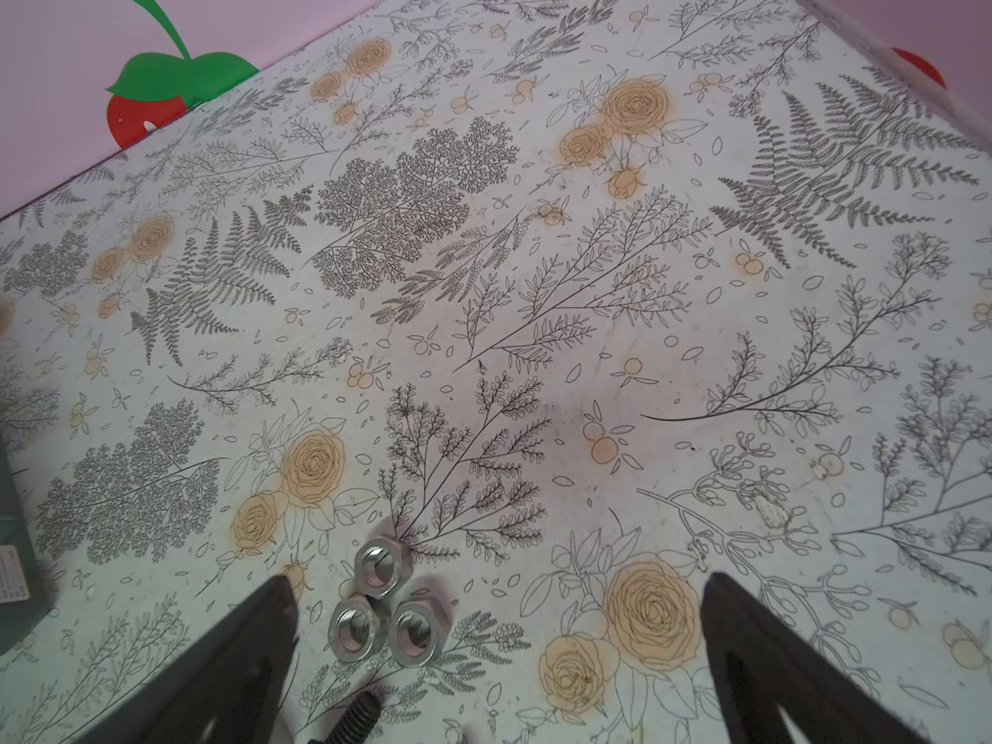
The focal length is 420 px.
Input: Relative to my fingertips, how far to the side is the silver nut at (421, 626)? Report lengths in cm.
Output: 3.7 cm left
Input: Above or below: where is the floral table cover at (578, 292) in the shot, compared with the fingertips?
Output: above
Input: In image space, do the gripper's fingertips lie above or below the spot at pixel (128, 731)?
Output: above
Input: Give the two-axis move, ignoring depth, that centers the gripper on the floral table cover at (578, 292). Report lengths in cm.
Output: 4.3 cm right and 1.7 cm up
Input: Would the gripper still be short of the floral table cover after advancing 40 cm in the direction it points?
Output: nope
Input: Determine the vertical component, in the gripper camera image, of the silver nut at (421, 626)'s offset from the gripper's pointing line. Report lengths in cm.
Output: 9.9 cm down
